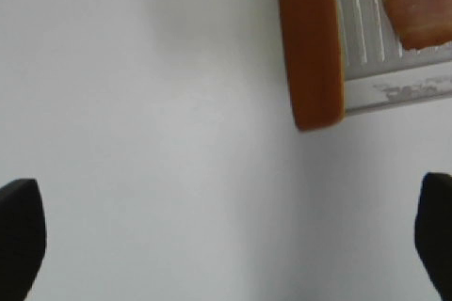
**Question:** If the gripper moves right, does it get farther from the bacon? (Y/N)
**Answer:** N

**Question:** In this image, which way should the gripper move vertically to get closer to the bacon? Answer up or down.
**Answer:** up

